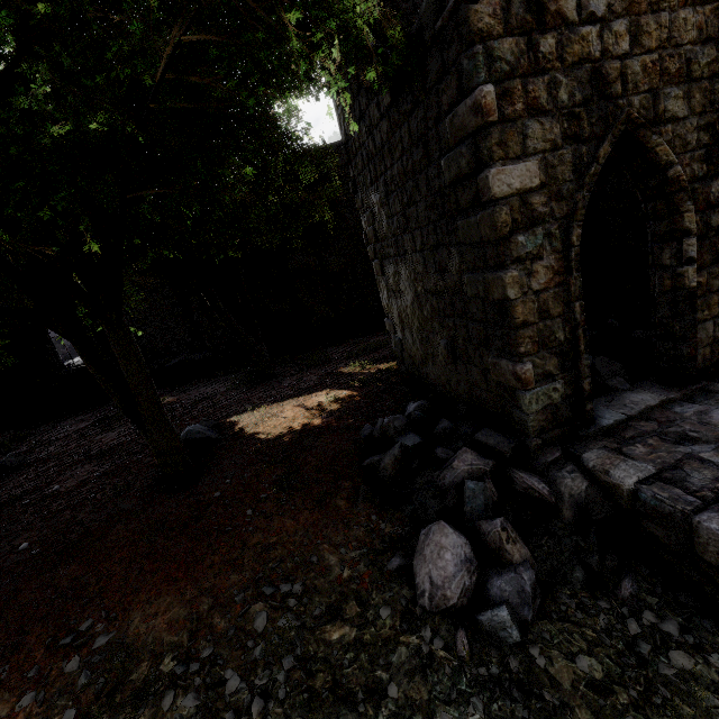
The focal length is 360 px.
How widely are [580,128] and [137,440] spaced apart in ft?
37.6

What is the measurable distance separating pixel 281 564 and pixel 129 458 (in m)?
5.82

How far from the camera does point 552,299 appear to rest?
15.9 ft

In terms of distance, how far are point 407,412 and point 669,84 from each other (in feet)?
20.2

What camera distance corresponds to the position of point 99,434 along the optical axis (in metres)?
11.2

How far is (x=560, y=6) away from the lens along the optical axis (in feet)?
13.4

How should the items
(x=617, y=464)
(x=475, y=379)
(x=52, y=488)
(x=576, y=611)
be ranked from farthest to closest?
(x=52, y=488), (x=475, y=379), (x=617, y=464), (x=576, y=611)

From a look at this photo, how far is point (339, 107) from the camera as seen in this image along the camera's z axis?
28.5 ft

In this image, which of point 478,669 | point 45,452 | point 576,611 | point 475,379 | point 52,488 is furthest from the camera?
point 45,452

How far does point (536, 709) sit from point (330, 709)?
6.35 ft

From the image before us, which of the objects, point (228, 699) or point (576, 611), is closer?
point (228, 699)

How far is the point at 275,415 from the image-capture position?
9.33m

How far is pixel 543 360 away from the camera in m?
5.02

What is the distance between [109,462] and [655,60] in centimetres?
1225

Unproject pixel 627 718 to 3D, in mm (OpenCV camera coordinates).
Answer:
(2383, 3192, 3197)

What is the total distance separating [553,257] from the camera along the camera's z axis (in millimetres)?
4730

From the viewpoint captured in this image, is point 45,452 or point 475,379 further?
point 45,452

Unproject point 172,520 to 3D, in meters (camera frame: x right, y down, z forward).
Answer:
(-3.01, 2.59, 5.78)

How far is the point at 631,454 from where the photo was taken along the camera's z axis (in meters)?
4.78

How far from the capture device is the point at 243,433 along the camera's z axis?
8.62 meters

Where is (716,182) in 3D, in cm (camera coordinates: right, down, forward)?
(507, -252, 511)

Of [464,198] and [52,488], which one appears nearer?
[464,198]

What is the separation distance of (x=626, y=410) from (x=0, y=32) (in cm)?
920
